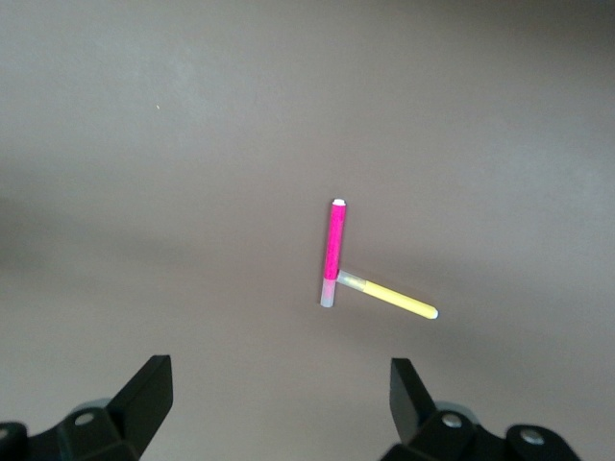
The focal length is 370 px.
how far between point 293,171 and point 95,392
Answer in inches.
16 inches.
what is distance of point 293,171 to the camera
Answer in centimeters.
44 centimeters.
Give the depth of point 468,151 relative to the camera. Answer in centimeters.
43 centimeters.
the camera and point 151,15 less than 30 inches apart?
Yes.
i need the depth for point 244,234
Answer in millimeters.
456 millimeters.
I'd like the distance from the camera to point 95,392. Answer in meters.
0.50 meters.
